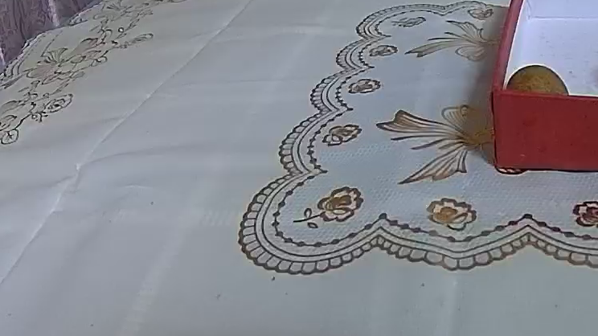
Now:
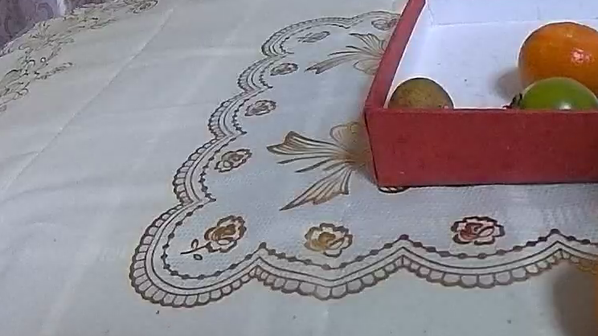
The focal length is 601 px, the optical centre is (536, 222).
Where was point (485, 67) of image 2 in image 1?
[588, 60]
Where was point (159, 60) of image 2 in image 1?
[249, 36]
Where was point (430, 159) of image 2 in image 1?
[551, 144]
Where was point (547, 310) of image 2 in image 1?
out of view
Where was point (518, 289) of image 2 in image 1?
out of view
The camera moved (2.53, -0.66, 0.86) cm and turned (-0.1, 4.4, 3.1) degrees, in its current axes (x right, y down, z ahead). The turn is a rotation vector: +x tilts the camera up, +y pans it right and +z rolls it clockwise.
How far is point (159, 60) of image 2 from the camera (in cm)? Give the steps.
Same point in image 1: (249, 36)
Lens distortion: too large to triangulate
Depth: about 34.1 cm
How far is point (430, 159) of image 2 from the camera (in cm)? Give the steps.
Same point in image 1: (551, 144)
Lens distortion: small
Corrected for the turn = (551, 144) rotated by (0.1, -4.4, -3.1) degrees = (501, 143)
Parallax in x = 501 - 430 = 71 px
Pixels from centre = 501 - 536 = -35 px
Depth = (focal length * move right - pixels from centre * move ahead) / parallax = (601 * 2.53 - (-35) * 0.86) / 71 = (1520.53 - (-30.1)) / 71 = 1550.63 / 71 = 21.8 cm
